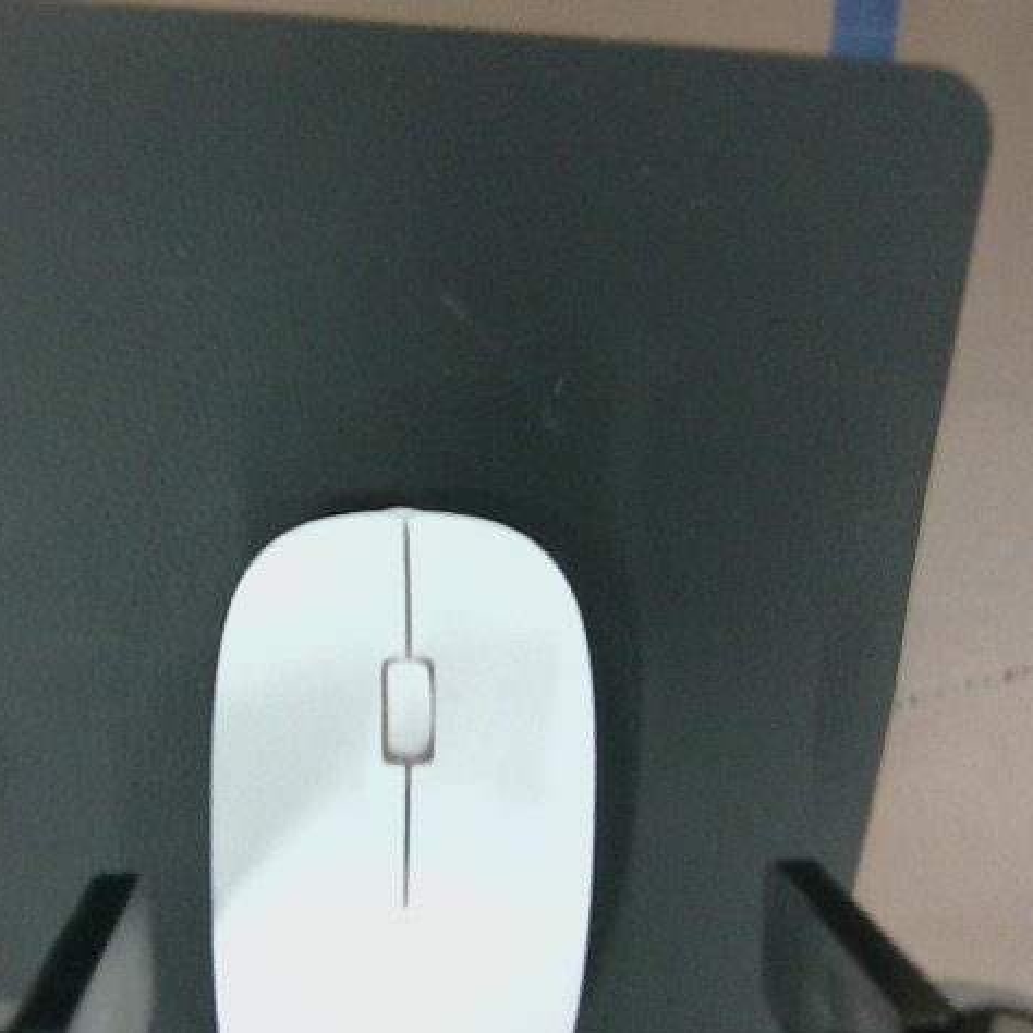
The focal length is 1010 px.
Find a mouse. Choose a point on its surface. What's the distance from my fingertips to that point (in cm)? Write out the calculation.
Where the fingertips would meet: at (451, 895), depth ≈ 16.0 cm
Mouse: at (402, 720), depth ≈ 14.6 cm
Forward = object depth - fingertip depth = 14.6 - 16.0 = -1.4 cm
Right of the fingertips ≈ -0.8 cm
Down from the fingertips ≈ -3.1 cm
Straight-line distance = √(forward² + right² + down²) = √((-1.4)² + (-0.8)² + (-3.1)²) = 3.5 cm
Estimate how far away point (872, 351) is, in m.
0.16
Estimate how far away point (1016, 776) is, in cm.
17.9
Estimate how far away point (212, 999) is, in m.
0.18
